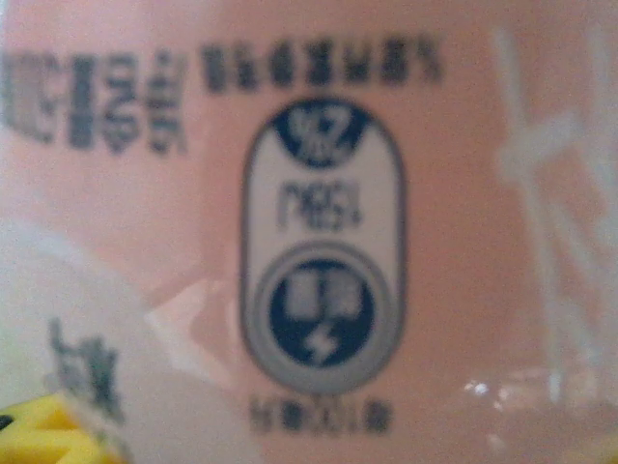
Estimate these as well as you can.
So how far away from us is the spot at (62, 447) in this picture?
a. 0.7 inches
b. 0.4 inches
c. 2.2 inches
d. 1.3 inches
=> c. 2.2 inches
